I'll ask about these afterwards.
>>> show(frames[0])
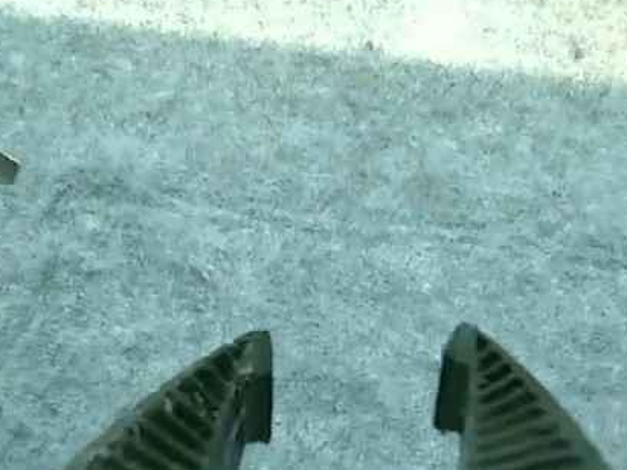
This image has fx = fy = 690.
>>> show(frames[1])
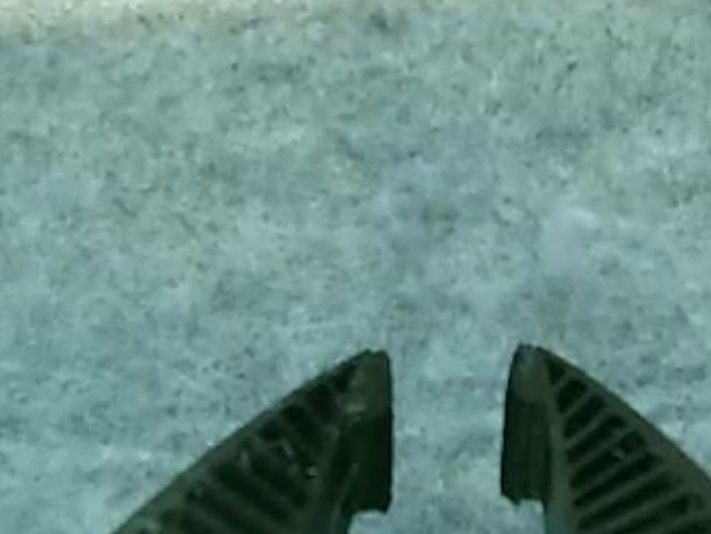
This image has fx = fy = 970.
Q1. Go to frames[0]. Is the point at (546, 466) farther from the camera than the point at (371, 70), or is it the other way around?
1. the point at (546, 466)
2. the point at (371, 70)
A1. 2.

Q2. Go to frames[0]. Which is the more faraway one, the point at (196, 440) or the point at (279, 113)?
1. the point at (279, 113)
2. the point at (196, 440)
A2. 1.

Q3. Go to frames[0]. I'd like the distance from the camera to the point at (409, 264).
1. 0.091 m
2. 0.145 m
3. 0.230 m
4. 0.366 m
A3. 3.

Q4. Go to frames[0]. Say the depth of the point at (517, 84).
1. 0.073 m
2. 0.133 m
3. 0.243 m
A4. 3.

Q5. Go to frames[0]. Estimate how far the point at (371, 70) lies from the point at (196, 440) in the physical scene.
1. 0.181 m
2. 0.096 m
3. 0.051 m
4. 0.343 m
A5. 1.

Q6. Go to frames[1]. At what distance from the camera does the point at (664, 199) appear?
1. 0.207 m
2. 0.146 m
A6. 2.

